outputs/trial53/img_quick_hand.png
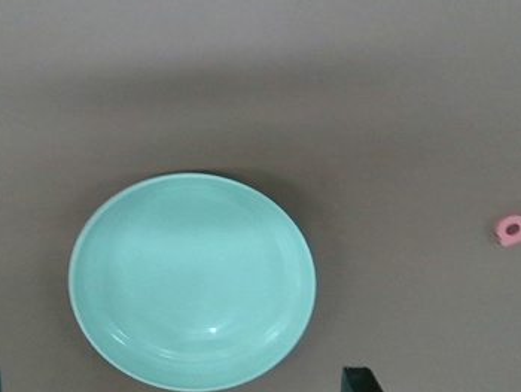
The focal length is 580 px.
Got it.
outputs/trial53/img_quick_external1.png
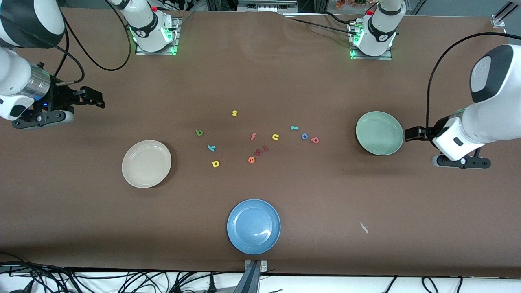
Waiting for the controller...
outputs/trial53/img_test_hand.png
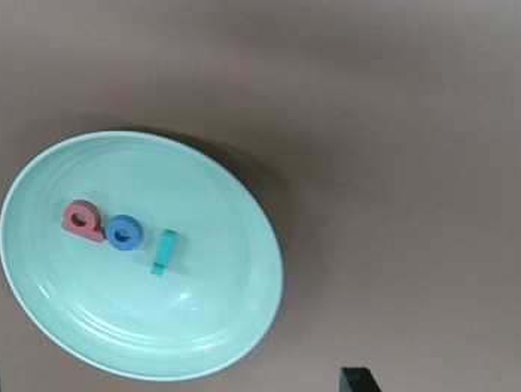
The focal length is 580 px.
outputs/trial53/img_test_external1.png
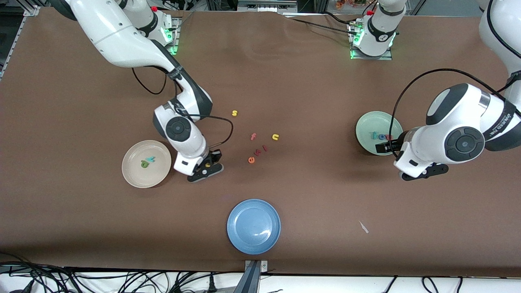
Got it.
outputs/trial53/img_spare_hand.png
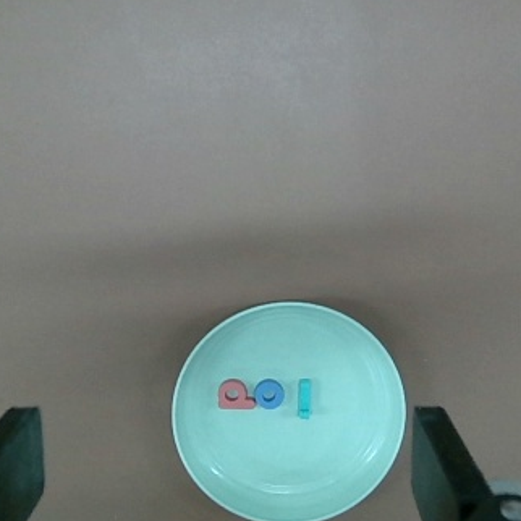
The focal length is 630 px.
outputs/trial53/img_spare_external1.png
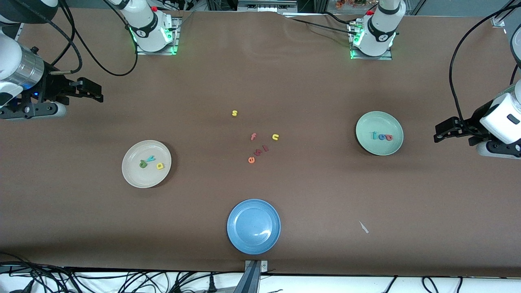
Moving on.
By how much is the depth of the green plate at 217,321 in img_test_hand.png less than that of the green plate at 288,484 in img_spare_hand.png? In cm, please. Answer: 13.2 cm
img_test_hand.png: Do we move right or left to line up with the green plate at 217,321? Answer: Right
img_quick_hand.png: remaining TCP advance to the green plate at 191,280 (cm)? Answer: Around 31.9 cm
